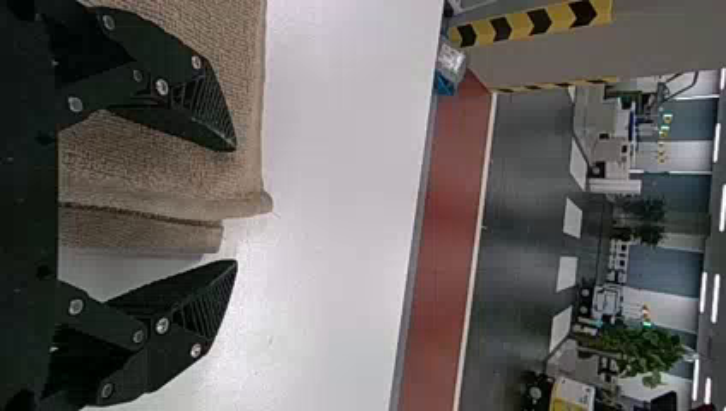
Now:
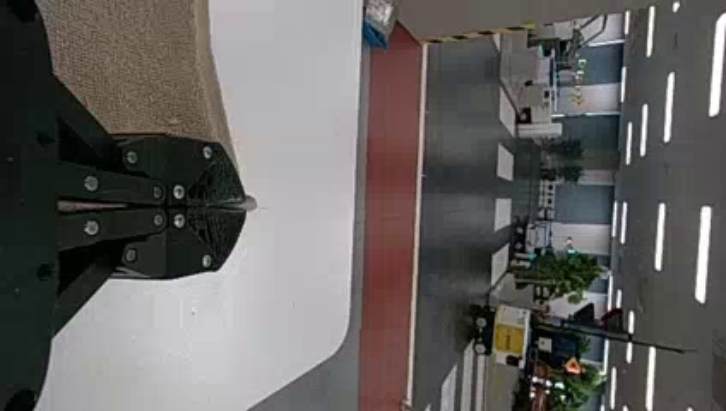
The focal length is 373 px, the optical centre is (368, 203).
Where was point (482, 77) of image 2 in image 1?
[552, 128]
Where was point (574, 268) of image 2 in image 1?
[650, 344]
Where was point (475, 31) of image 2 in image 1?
[552, 82]
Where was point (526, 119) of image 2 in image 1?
[599, 173]
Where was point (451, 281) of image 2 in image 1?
[504, 343]
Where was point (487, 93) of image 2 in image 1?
[557, 144]
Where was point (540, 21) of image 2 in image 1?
[629, 75]
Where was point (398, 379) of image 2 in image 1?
out of view
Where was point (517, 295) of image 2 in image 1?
[580, 366]
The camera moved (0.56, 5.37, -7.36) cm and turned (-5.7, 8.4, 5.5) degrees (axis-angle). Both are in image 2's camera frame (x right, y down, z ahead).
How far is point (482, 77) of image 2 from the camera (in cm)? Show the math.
Match in image 1: (552, 128)
Lens distortion: small
Without the rotation = (552, 128) rotated by (5.7, -8.4, -5.5) degrees = (483, 80)
Shift in y = 80 − 77 = 3 px, too small to triangulate
Estimated depth ≈ 498.1 cm
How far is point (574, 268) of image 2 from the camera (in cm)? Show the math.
Match in image 1: (650, 344)
Lens distortion: small
Without the rotation = (650, 344) rotated by (5.7, -8.4, -5.5) degrees = (575, 271)
Shift in y = 271 − 268 = 3 px, too small to triangulate
Estimated depth ≈ 828.5 cm
